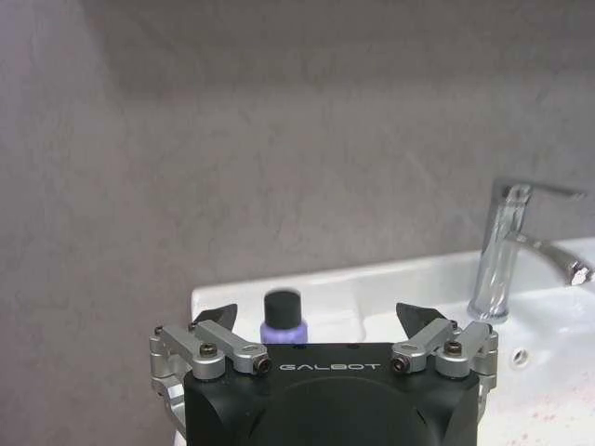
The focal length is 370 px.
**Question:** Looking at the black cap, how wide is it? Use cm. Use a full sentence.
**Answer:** Width-wise, the black cap comes in at 3.3 centimetres.

